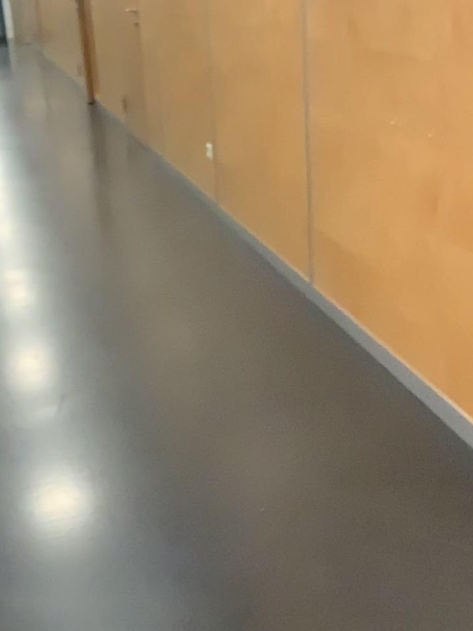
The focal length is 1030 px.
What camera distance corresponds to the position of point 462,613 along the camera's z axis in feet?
7.57

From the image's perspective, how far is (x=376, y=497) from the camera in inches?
110

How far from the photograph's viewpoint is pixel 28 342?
160 inches

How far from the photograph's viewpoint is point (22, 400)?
3.54 m

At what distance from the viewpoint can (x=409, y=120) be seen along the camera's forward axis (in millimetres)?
3105

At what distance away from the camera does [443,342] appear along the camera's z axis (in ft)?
10.2

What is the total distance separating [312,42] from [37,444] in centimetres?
177

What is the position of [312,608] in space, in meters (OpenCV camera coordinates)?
(0.17, 0.65, 2.34)

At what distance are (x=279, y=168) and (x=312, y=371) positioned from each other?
43.9 inches

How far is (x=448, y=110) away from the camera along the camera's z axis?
2847 millimetres

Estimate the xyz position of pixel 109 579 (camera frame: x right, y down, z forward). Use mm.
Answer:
(-305, 635, 2485)

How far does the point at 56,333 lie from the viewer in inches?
163

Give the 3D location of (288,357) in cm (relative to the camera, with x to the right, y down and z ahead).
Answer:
(19, 15, 380)

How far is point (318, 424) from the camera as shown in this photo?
324 centimetres
